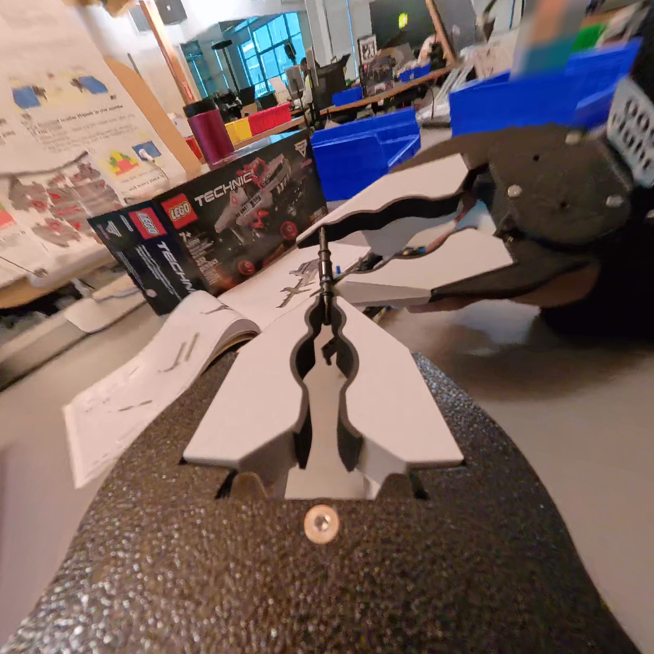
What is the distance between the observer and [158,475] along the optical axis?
6.1 cm

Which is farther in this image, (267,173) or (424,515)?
(267,173)

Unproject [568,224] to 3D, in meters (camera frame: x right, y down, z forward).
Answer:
(0.113, -0.048, 0.135)

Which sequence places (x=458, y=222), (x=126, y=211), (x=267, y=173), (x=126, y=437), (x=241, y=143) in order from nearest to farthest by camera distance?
(x=458, y=222) < (x=126, y=437) < (x=126, y=211) < (x=267, y=173) < (x=241, y=143)

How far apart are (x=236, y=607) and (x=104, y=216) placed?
40.2 centimetres

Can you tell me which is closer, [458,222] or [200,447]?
[200,447]

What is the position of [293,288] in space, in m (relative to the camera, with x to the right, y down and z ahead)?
(-0.043, -0.049, 0.361)

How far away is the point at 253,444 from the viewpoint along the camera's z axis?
0.07m

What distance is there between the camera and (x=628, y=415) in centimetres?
16.4

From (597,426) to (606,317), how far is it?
0.266 feet

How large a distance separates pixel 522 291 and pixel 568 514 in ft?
0.36

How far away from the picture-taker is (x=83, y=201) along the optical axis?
36.2cm

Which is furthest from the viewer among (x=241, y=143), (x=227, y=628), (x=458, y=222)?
(x=241, y=143)

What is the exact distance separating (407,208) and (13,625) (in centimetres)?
33.0

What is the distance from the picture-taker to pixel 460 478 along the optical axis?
0.06 meters

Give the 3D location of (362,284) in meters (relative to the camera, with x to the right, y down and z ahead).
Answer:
(0.018, -0.023, 0.150)

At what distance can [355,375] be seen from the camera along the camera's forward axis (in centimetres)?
8.7

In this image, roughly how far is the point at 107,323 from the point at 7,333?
1796 mm

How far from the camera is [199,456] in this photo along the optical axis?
64 mm

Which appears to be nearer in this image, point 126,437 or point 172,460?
point 172,460

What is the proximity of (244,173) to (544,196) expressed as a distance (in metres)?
0.35

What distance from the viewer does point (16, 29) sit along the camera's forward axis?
13.81 inches

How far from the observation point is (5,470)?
0.26m
